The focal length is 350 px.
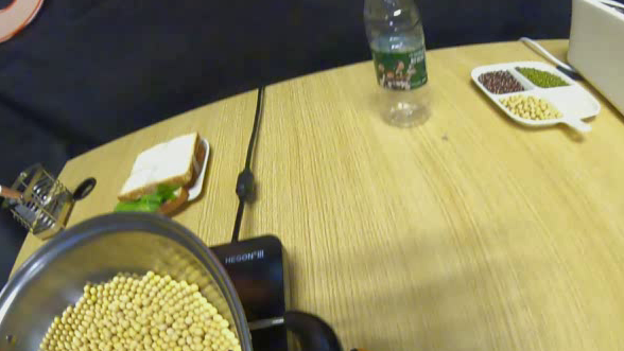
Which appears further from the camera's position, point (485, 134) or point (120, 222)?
point (485, 134)

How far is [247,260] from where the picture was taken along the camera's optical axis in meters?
0.281

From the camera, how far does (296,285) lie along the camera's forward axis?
314 mm

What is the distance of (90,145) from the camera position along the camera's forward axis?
726 mm

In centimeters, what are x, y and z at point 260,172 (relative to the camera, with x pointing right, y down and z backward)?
(-6.9, -0.5, -45.9)

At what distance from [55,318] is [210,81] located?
0.581 m

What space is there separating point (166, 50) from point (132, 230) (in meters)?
0.533

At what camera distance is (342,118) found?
510 millimetres

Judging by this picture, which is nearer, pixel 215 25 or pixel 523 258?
pixel 523 258

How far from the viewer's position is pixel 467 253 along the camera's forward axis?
290 millimetres

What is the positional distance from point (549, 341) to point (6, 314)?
442mm

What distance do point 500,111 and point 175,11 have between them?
579 millimetres

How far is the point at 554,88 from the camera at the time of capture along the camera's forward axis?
16.86 inches

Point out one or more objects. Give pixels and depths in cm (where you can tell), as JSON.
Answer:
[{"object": "wooden table", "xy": [509, 245], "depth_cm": 28.2}, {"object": "cooktop", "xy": [254, 268], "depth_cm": 27.3}, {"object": "water bottle", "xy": [395, 46]}, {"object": "pot", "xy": [54, 288], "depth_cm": 19.7}]

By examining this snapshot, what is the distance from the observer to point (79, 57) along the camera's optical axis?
546mm

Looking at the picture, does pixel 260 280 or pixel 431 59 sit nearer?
pixel 260 280

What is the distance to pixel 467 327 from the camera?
23.5 centimetres

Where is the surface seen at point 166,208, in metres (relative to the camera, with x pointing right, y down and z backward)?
(-0.189, 0.045, -0.410)
